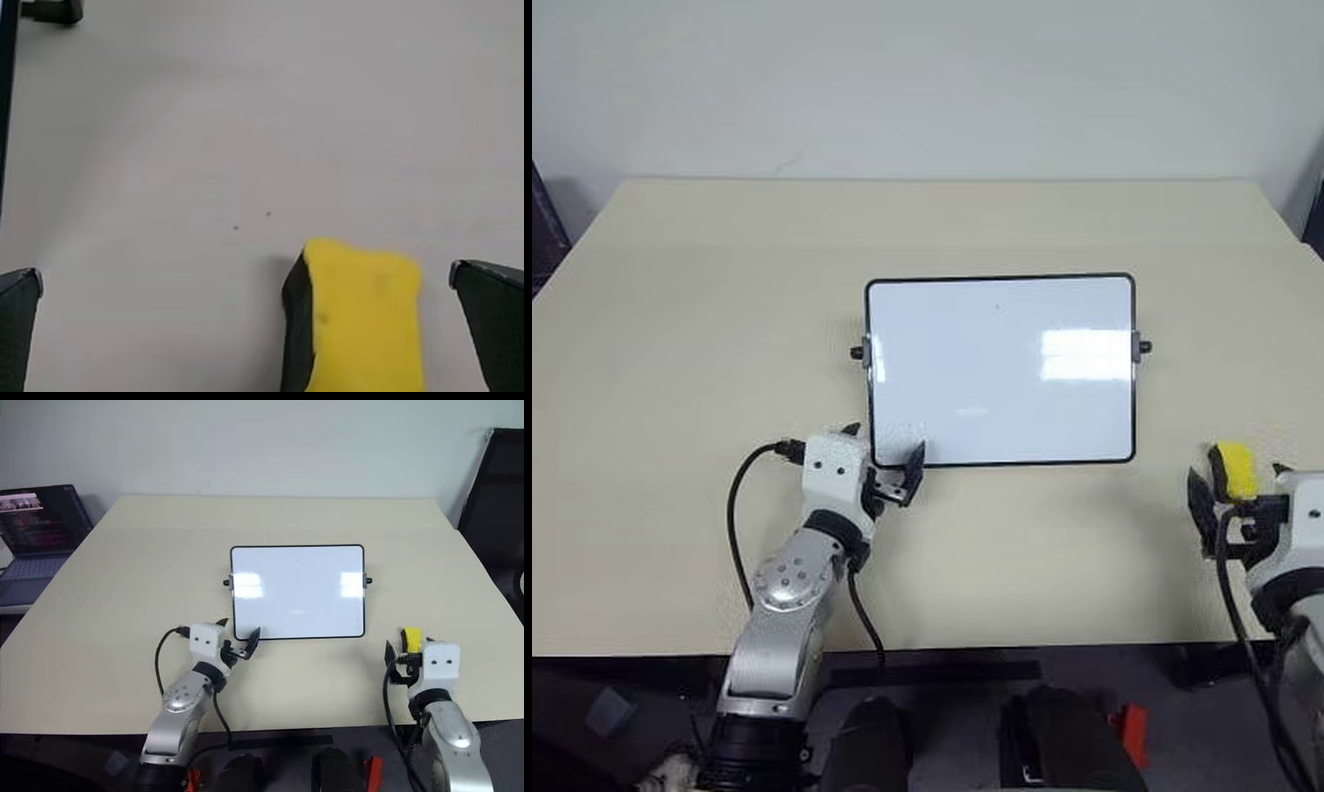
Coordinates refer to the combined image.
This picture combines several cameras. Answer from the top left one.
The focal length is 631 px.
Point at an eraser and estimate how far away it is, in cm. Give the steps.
Location: (354, 358)
Opposite edges: (282, 359), (424, 372)
Apparent span = √((424 − 282)² + (372 − 359)²) = 143 px
Actual span ≈ 3.7 cm
Distance from the camera = focal length × actual span / apparent span = 631 × 3.7 / 143 = 16.3 cm
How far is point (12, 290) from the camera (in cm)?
9.1
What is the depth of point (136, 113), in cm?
24.6
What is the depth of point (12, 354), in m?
0.089
